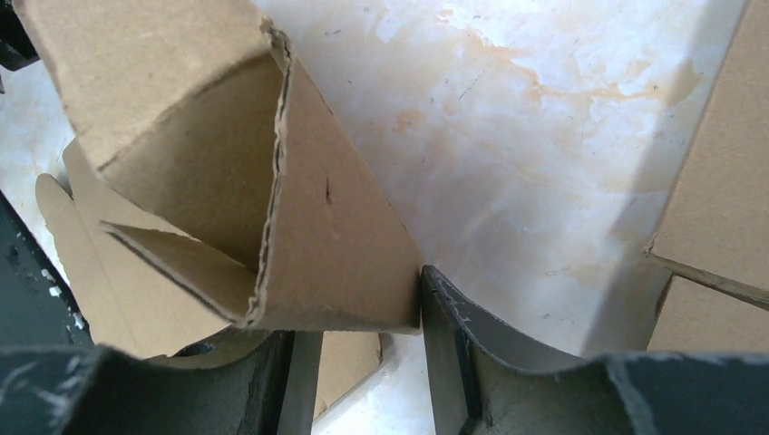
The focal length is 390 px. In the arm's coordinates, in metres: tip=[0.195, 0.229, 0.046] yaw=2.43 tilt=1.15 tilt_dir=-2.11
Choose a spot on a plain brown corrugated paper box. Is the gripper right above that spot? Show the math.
Plain brown corrugated paper box: at (177, 52)
Where the gripper would land: (401, 282)
Gap right in the image ≈ 0.003 m
Gap up in the image ≈ 0.025 m
Image right, in the arm's axes = (cos(yaw), sin(yaw)) = (cos(2.43), sin(2.43)) = (-0.757, 0.653)
Image up, in the arm's axes = (-sin(yaw), cos(yaw)) = (-0.653, -0.757)
Move = gap right × image right + gap up × image up = 0.003 × (-0.757, 0.653) + 0.025 × (-0.653, -0.757) = (-0.019, -0.017) m
Goal = tip + move = (0.195, 0.229) + (-0.019, -0.017) = (0.176, 0.212) m
Length of the move = √((-0.019)² + (-0.017)²) = 0.025 m
Lined up (within 0.02 m)? 0.025 ≥ 0.02, so no
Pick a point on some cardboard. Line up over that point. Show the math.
Cardboard: at (708, 322)
Where the gripper would land: (401, 282)
Gap right in the image ≈ 0.103 m
Gap up in the image ≈ -0.017 m
Image right, in the arm's axes = (cos(yaw), sin(yaw)) = (cos(2.43), sin(2.43)) = (-0.757, 0.653)
Image up, in the arm's axes = (-sin(yaw), cos(yaw)) = (-0.653, -0.757)
Move = gap right × image right + gap up × image up = 0.103 × (-0.757, 0.653) + (-0.017) × (-0.653, -0.757) = (-0.067, 0.080) m
Goal = tip + move = (0.195, 0.229) + (-0.067, 0.080) = (0.128, 0.309) m
Length of the move = √((-0.067)² + 0.080²) = 0.104 m
Lined up before the move (within 0.02 m)? 0.104 ≥ 0.02, so no
